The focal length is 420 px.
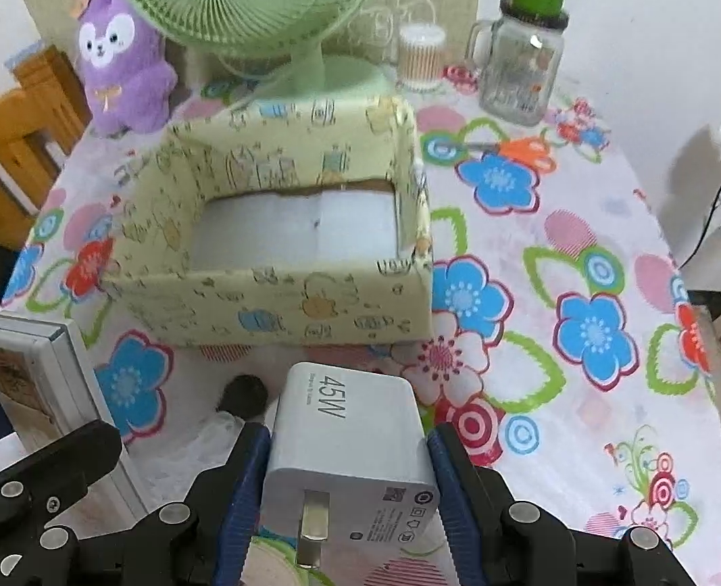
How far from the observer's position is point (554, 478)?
0.238 m

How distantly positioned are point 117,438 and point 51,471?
0.030 metres

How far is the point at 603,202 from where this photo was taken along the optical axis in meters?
0.362

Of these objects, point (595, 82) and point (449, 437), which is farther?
point (595, 82)

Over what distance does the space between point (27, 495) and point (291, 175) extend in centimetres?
30.6

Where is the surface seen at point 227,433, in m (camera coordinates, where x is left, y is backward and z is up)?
(0.092, -0.265, -0.096)

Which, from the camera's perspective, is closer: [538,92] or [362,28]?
[538,92]

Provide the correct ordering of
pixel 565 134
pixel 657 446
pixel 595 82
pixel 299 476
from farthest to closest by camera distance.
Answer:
pixel 595 82, pixel 565 134, pixel 657 446, pixel 299 476

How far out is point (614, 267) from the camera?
322 millimetres

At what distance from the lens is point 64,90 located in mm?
427

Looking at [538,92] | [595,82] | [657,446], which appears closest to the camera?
[657,446]

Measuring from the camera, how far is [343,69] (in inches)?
17.55

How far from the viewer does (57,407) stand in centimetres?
9.8

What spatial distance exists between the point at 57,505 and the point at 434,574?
219 mm

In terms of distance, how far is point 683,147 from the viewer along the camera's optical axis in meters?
0.567

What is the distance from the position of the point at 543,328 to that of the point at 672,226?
77.5 cm

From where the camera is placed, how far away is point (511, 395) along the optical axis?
0.887 ft

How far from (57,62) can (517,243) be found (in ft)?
2.042

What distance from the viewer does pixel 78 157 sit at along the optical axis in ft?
1.474

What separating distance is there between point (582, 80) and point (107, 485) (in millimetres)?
691

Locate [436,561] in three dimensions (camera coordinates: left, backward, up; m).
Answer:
(-0.049, -0.217, -0.166)

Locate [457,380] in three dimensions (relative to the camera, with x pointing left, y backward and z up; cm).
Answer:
(-6.8, -27.9, -6.0)

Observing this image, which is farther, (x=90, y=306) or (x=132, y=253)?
(x=90, y=306)
